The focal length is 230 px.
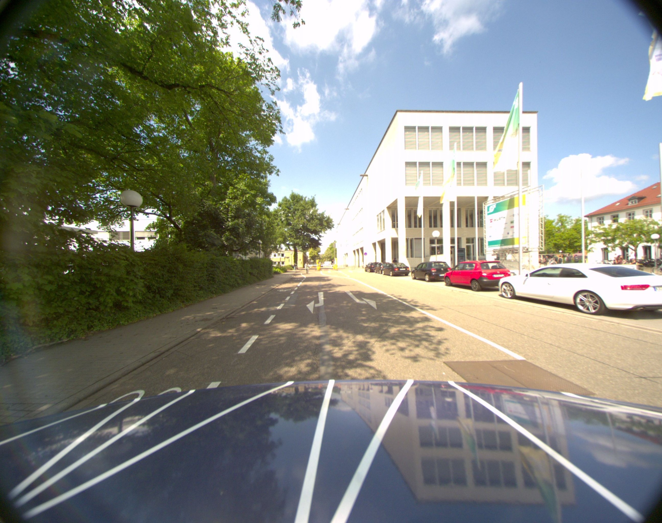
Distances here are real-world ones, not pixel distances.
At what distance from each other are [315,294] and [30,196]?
32.2 feet

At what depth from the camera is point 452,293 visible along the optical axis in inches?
467

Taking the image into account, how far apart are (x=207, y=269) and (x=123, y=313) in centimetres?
454

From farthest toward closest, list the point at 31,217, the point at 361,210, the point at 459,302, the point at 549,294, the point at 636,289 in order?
1. the point at 361,210
2. the point at 459,302
3. the point at 549,294
4. the point at 636,289
5. the point at 31,217

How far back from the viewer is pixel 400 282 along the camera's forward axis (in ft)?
58.0

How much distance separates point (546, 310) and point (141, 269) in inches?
496

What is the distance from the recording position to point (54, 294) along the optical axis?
182 inches

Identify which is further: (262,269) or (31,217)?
(262,269)

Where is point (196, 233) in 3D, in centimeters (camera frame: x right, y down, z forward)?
(-880, -196, 1504)

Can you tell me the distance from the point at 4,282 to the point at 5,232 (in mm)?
1068

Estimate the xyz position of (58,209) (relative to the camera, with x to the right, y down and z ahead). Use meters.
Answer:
(-5.82, -1.15, 4.95)

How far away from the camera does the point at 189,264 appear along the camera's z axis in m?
8.63

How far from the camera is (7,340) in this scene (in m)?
3.93

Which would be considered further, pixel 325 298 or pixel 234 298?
pixel 234 298

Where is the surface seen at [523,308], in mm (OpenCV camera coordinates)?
(6720, 1561, 8178)

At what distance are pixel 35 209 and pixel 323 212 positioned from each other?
49029mm

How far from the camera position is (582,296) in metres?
6.54

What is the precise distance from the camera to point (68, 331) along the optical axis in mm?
4867

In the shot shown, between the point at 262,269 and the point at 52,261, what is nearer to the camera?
the point at 52,261

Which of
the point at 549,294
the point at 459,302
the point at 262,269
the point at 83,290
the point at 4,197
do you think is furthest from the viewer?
the point at 262,269

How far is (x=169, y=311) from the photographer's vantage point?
7982 mm

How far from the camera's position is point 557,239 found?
72.5 m

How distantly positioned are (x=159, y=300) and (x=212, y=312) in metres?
1.63
